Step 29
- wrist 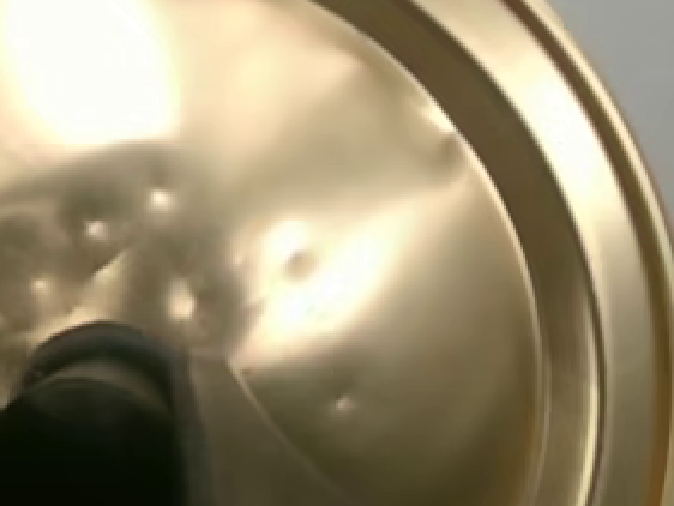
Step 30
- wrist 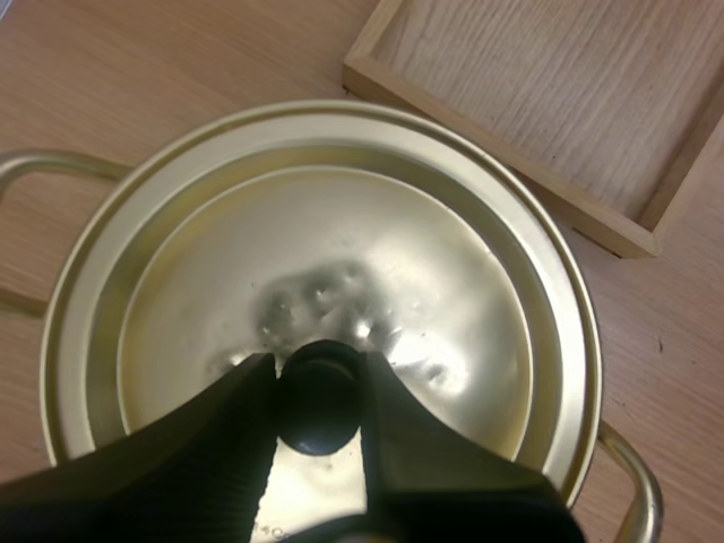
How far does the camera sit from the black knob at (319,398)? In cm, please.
11.6
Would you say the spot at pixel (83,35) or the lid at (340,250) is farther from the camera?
spot at pixel (83,35)
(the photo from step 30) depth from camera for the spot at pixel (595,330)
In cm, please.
13.4
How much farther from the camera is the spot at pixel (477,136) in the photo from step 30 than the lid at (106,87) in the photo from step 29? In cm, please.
5.2
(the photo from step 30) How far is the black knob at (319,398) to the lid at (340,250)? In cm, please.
4.7
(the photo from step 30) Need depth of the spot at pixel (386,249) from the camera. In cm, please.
14.1
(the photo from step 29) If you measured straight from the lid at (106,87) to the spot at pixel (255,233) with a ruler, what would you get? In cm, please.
3.1
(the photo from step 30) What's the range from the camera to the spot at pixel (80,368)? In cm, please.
13.1
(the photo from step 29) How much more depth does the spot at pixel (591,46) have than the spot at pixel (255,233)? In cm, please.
32.1
